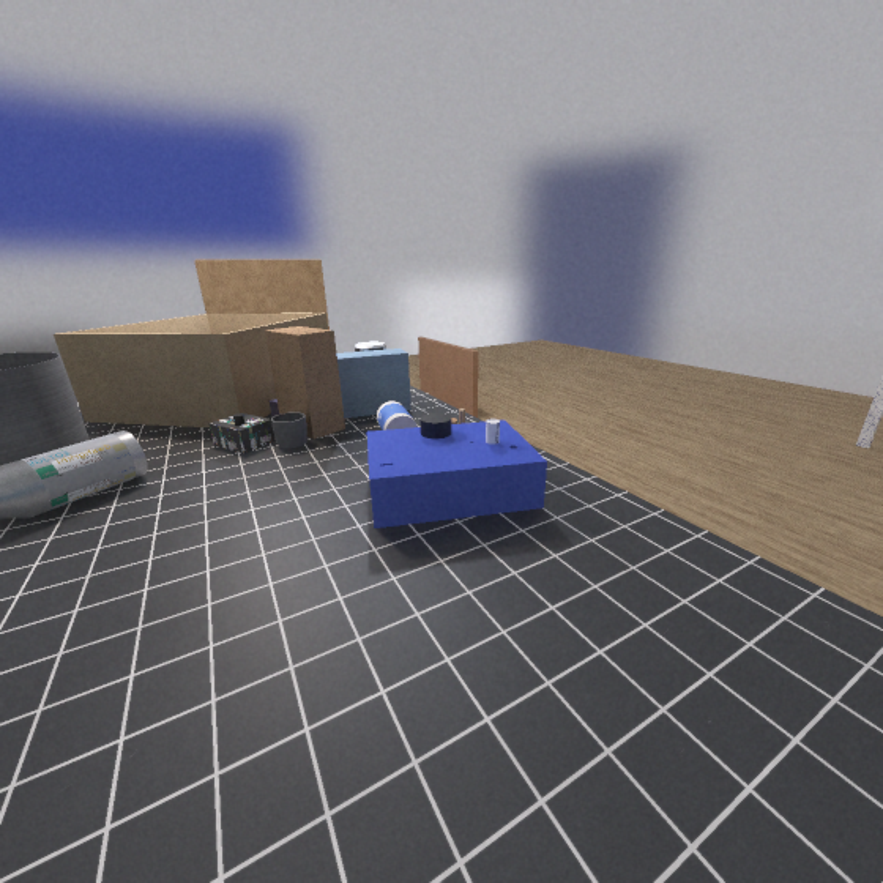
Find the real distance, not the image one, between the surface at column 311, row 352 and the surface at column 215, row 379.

20.5 centimetres

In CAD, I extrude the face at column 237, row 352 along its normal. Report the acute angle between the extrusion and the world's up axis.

90 degrees

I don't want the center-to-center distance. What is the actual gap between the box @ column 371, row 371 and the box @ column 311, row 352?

1.0 centimetres

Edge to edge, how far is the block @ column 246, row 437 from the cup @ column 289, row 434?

0.8 centimetres

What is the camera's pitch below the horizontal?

22 degrees

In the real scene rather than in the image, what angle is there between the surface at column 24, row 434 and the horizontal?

89 degrees

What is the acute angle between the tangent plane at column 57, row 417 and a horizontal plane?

89 degrees

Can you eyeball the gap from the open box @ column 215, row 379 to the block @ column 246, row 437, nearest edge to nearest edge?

2.8 centimetres

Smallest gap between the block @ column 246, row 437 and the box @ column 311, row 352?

4.5 centimetres

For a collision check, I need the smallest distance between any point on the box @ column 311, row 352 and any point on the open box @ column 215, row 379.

6.2 centimetres

